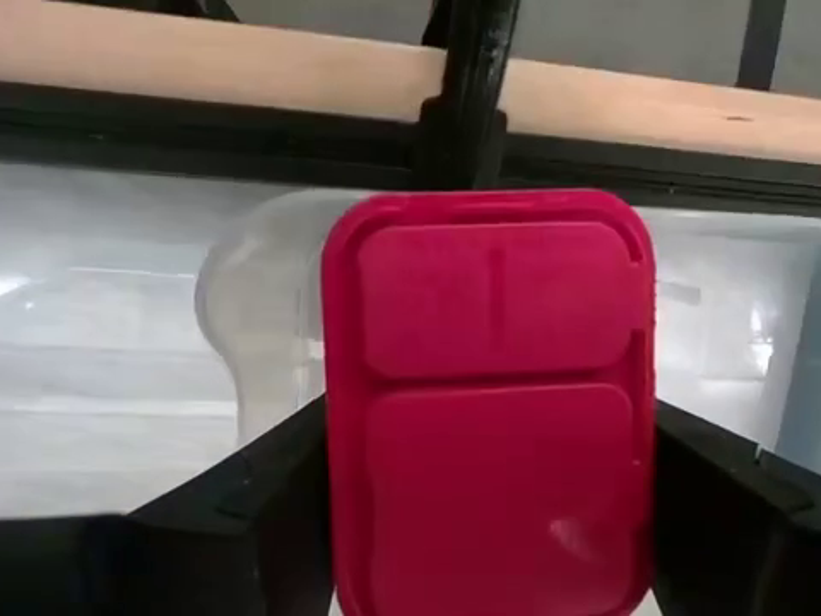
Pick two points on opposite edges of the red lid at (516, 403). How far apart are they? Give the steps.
Physical size ~ 4.3 cm
Endpoints: (327, 403), (654, 403)
Apparent size = 654 - 327 = 327 px
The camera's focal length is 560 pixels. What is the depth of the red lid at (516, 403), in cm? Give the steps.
Depth = focal length * physical size / apparent size = 560 * 4.3 / 327 = 7.4 cm
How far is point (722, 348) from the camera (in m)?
0.206
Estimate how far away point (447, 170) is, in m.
0.153
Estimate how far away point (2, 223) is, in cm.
16.6
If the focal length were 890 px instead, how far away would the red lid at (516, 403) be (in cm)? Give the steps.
Depth = focal length * physical size / apparent size = 890 * 4.3 / 327 = 11.7 cm
